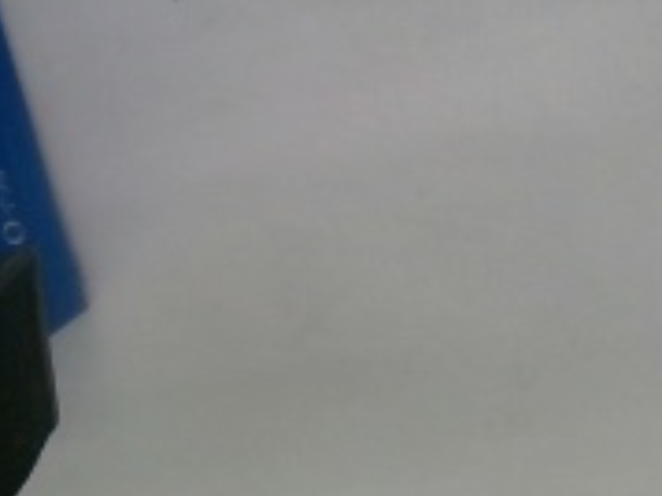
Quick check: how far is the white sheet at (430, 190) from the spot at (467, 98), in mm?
29 millimetres
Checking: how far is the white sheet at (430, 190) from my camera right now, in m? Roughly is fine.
0.23 metres
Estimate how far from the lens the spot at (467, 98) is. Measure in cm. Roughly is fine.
23 centimetres
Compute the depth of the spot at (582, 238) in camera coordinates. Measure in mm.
232 millimetres
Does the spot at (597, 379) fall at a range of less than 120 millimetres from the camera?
Nope
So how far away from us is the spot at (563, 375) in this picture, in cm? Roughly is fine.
24 centimetres
